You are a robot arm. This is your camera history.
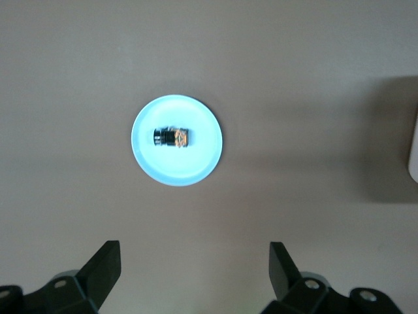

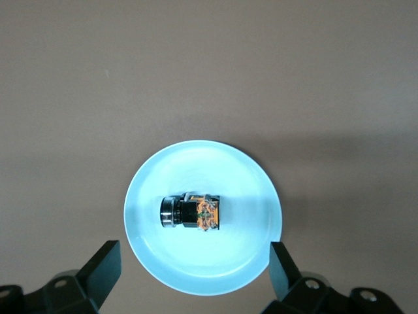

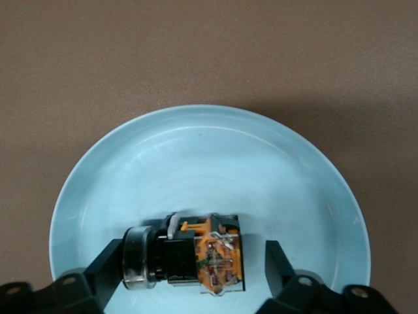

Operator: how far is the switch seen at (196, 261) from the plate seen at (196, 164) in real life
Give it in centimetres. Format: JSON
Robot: {"value_cm": 5.4}
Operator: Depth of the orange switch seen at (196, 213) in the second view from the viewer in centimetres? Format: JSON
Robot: {"value_cm": 28.2}
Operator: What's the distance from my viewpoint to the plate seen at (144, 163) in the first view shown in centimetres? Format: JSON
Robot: {"value_cm": 53.4}
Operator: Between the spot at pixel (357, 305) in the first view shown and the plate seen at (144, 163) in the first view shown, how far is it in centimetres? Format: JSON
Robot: {"value_cm": 48.5}
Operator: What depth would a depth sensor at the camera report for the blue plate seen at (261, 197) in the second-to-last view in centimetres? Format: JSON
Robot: {"value_cm": 29.3}
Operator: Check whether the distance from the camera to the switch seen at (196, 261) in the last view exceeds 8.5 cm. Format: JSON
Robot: {"value": true}
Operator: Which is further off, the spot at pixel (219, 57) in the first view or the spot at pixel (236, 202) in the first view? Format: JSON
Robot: {"value": "spot at pixel (236, 202) in the first view"}
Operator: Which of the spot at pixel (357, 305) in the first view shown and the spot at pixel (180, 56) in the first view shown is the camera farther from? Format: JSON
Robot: {"value": "spot at pixel (180, 56) in the first view shown"}
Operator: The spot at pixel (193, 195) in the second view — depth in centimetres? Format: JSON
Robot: {"value_cm": 30.4}
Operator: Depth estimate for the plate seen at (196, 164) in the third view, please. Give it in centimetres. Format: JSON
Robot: {"value_cm": 15.1}
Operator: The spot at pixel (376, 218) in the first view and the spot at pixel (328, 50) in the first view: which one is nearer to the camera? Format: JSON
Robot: {"value": "spot at pixel (328, 50) in the first view"}
